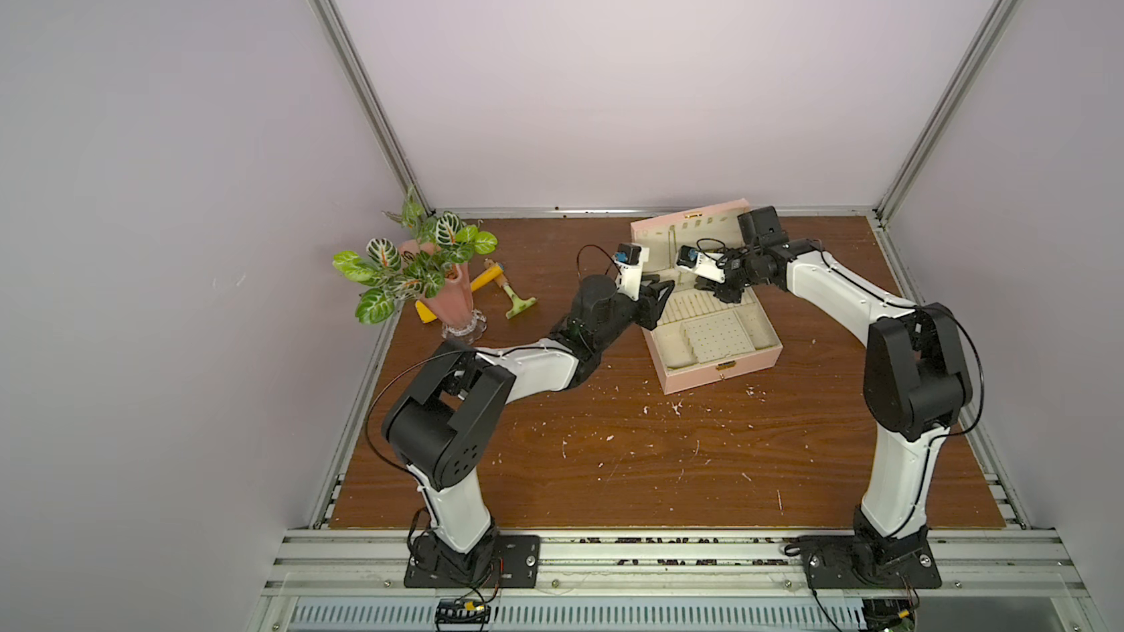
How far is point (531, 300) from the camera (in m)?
1.065
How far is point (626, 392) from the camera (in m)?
0.932
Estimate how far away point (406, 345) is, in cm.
100.7
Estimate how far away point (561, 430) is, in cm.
89.0
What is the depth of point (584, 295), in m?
0.708
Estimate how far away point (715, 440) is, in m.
0.872
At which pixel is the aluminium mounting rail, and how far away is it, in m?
(744, 568), 0.754 m
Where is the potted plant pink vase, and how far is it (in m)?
(429, 262), 0.871 m
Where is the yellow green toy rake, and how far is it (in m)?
(519, 303), 1.066 m
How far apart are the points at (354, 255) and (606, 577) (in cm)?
63.6
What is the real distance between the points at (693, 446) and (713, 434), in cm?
4.5
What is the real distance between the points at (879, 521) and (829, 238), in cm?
69.5
